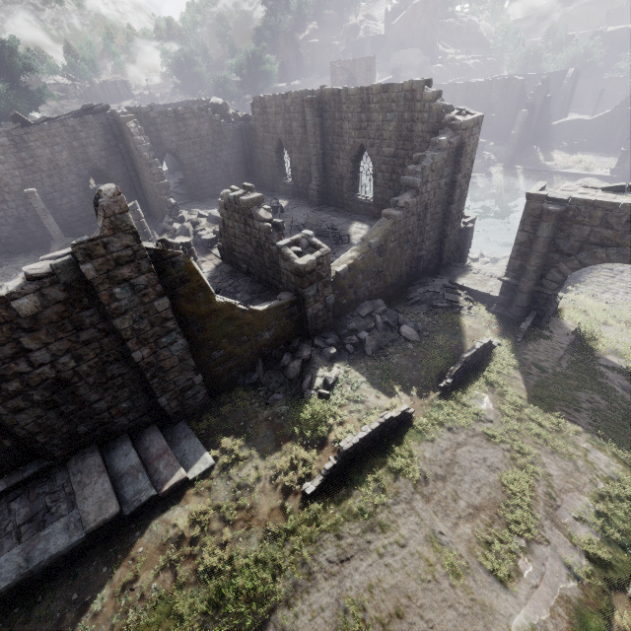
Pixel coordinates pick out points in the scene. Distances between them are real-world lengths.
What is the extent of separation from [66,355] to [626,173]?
46725 millimetres

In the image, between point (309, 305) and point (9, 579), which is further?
point (309, 305)

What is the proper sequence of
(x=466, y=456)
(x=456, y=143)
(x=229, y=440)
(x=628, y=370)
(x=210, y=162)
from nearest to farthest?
1. (x=466, y=456)
2. (x=229, y=440)
3. (x=628, y=370)
4. (x=456, y=143)
5. (x=210, y=162)

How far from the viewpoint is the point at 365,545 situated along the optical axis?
6965mm

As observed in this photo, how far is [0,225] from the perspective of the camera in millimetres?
19828

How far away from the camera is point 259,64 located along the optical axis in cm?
6825

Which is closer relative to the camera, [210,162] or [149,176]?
[149,176]

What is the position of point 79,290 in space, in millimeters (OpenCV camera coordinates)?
(-5298, -564, 7078)

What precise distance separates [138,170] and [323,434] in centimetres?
2229

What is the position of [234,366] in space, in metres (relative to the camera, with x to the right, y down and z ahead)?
(-2.81, 1.76, 10.91)

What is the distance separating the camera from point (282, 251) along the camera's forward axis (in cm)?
1110

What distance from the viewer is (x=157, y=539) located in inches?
293

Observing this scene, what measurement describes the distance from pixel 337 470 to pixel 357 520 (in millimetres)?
1222

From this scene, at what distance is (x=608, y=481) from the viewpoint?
26.2 ft

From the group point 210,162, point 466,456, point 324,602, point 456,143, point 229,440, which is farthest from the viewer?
point 210,162

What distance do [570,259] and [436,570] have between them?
39.0ft

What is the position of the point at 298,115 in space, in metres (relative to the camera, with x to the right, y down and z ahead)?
(-1.17, -13.49, 21.31)

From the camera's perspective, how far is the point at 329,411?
1005cm

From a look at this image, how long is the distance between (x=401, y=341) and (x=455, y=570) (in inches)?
307

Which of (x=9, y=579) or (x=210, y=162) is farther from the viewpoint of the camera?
(x=210, y=162)

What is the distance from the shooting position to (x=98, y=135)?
21.1 meters

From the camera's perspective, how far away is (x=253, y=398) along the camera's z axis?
35.5ft

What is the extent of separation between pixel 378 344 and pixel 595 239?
8692 millimetres
